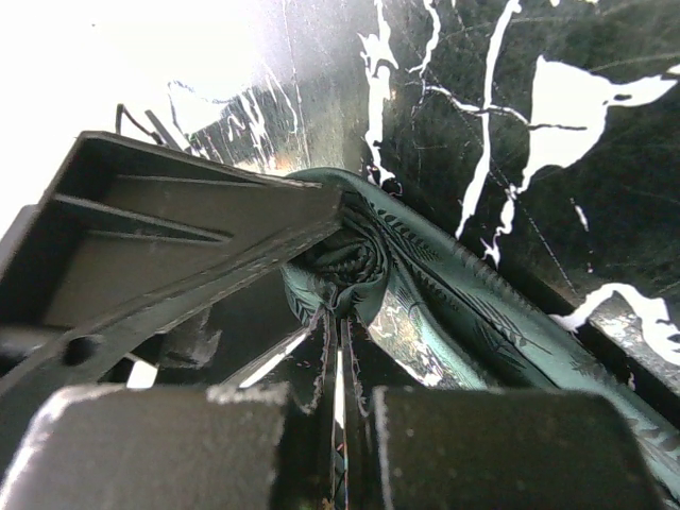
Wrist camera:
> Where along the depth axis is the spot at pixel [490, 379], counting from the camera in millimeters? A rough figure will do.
Approximately 125 mm
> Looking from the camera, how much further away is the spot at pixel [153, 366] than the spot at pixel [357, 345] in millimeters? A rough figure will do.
Approximately 67 mm
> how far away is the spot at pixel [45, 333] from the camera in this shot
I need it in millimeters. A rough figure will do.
Approximately 101 mm
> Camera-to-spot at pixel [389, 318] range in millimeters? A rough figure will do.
Approximately 200 mm
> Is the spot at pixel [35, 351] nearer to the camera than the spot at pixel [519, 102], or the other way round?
The spot at pixel [519, 102]
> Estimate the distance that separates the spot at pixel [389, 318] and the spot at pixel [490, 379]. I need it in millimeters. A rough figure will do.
Approximately 80 mm
